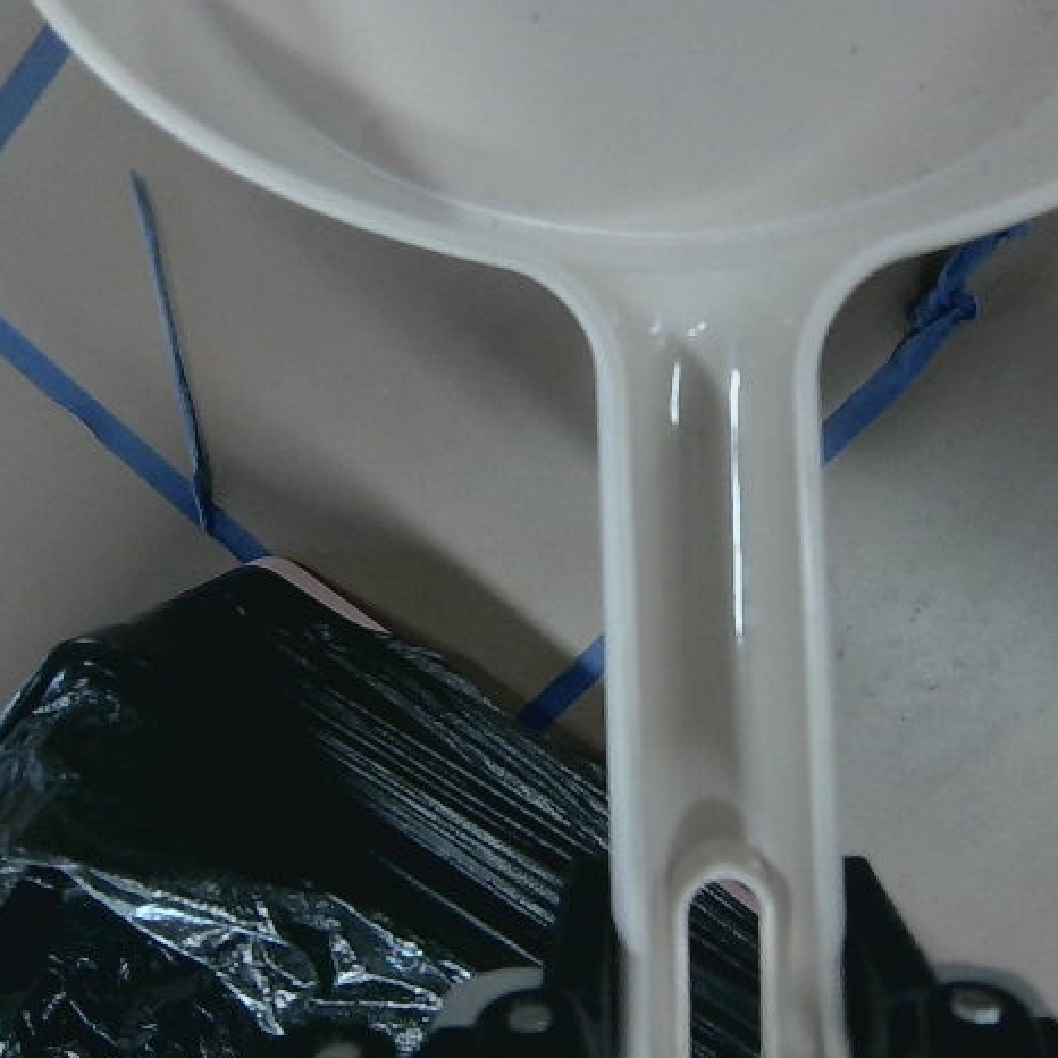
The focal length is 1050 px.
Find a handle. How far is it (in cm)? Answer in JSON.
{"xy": [723, 773], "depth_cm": 14.9}
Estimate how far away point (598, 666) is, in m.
0.338
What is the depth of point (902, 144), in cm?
18.9
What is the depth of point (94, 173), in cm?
30.2
